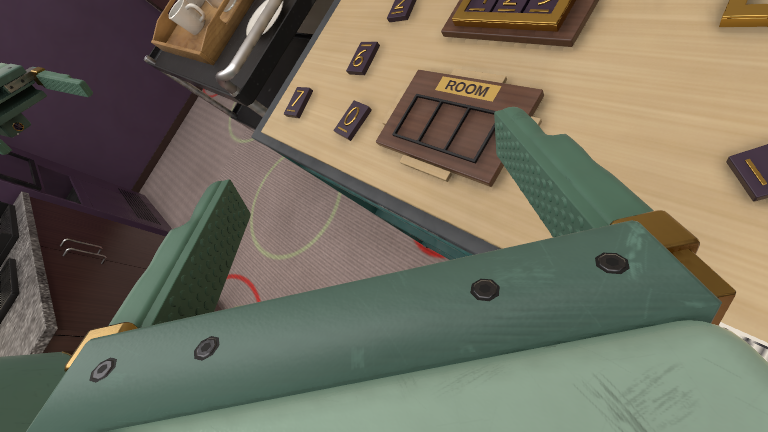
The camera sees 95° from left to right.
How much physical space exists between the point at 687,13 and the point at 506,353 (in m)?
0.48

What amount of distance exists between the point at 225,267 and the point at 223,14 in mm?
1203

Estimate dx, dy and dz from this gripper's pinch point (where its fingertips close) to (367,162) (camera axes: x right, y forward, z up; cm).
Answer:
(-1.6, 37.4, 5.8)

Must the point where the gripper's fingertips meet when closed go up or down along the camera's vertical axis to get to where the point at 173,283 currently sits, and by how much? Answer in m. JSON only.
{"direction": "down", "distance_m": 0.041}

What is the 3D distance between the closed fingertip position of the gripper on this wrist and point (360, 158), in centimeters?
39.1

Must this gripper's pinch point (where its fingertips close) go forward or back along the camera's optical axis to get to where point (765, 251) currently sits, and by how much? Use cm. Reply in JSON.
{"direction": "forward", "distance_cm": 12.0}

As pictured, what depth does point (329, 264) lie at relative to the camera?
5.421 ft

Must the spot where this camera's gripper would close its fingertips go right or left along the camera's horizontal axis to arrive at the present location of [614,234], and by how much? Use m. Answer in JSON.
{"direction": "right", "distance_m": 0.049}

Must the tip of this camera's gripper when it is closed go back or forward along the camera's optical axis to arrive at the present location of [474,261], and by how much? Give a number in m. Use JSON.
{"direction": "back", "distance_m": 0.086}

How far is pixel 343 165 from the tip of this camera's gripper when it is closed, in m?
0.41

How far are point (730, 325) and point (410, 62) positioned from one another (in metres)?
0.48

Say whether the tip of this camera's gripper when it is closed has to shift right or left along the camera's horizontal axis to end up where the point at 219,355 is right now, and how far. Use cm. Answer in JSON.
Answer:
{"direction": "left", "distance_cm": 2.0}

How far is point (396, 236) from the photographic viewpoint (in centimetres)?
151.0

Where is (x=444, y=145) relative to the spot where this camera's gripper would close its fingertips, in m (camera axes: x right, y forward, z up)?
(0.085, 0.297, 0.068)

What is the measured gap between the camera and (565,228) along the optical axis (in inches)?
3.77

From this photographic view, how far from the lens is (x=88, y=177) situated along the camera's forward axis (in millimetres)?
2588

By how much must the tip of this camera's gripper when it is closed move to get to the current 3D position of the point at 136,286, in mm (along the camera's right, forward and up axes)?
(-65, -46, -42)

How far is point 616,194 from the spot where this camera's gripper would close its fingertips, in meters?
0.09

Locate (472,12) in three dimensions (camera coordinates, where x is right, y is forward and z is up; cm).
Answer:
(12.0, 48.3, 27.6)

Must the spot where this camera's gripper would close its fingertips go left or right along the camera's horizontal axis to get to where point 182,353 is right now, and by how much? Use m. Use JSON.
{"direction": "left", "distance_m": 0.028}
